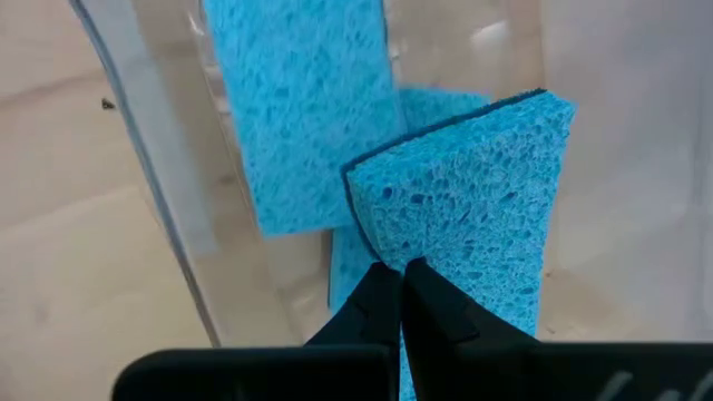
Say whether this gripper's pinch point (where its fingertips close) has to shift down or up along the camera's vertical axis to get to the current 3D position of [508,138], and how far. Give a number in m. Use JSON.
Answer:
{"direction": "up", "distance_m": 0.037}

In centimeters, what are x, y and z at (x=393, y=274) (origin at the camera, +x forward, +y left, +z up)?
(9.1, -0.9, -1.8)

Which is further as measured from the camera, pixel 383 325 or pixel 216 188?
pixel 216 188

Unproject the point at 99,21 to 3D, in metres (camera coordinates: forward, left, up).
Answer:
(0.146, 0.106, 0.075)

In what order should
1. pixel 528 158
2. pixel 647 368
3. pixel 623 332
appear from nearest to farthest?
1. pixel 647 368
2. pixel 528 158
3. pixel 623 332

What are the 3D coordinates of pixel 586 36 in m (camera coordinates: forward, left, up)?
(0.199, -0.127, 0.094)

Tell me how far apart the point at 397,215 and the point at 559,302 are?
195 millimetres

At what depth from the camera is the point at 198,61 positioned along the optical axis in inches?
6.19

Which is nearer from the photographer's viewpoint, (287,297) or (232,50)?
(232,50)

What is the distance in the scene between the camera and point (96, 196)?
15.9cm

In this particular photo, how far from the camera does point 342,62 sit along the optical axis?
0.117 meters

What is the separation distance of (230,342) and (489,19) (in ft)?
0.704

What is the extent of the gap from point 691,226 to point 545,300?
0.122 m

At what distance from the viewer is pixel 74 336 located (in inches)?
6.64

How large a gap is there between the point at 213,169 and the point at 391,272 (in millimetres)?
113

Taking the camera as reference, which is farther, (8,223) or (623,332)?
(623,332)

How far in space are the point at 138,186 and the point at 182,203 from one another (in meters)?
0.020

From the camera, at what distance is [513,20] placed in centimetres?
18.7

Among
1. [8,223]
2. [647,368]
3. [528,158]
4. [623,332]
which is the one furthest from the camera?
[623,332]

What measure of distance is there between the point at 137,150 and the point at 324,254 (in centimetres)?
10.0

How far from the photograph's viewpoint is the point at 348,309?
0.071 m

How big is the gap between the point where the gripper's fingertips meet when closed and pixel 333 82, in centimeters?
6.2

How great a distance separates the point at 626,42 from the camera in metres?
0.206

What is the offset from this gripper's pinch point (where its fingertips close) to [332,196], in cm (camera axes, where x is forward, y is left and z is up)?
(1.8, 2.0, 2.2)

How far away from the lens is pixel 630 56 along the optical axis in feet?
0.683

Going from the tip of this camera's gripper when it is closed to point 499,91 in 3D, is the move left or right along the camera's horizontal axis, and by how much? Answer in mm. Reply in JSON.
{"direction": "right", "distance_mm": 66}

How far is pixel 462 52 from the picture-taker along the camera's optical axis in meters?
0.184
